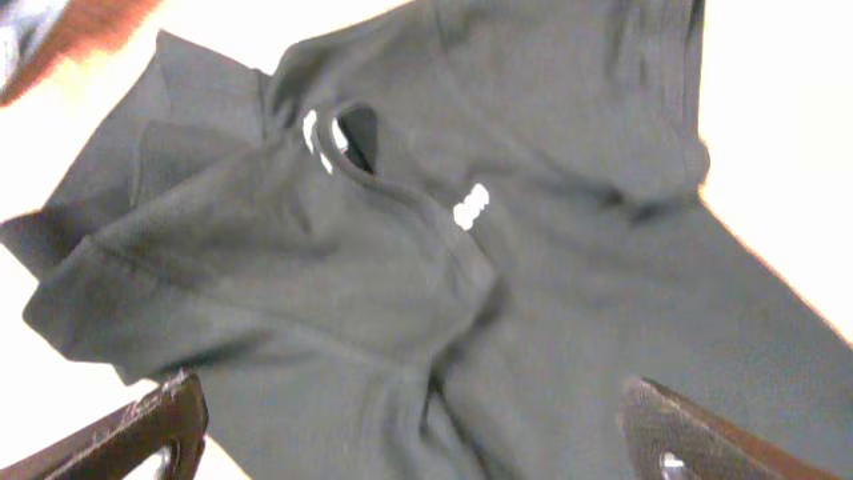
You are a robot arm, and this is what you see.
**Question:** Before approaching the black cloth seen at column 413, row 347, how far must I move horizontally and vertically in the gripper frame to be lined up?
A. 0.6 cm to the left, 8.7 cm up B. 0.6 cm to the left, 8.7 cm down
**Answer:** B. 0.6 cm to the left, 8.7 cm down

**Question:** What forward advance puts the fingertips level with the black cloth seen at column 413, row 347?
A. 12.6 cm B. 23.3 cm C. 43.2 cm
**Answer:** A. 12.6 cm

